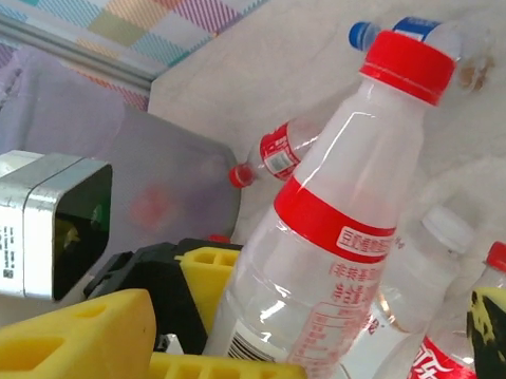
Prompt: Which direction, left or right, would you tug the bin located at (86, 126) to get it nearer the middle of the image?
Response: Right.

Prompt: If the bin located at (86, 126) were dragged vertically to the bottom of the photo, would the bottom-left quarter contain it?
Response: Yes.

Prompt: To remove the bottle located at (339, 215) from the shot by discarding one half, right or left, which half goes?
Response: Right.

